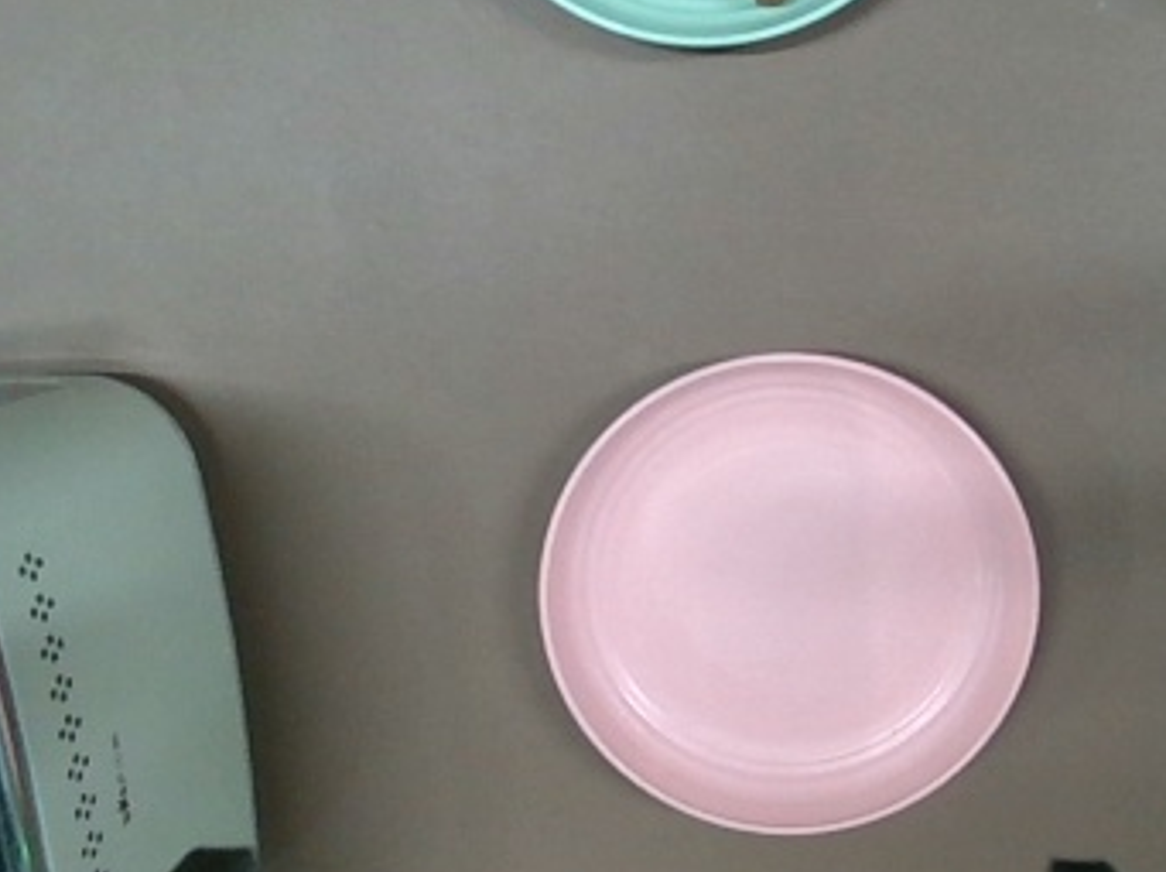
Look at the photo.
I'm wondering whether the pink plate is less wide than 40cm. Return a boolean. Answer: True
camera to the pink plate distance pls
Measure in centimetres. Answer: Around 54.7cm.
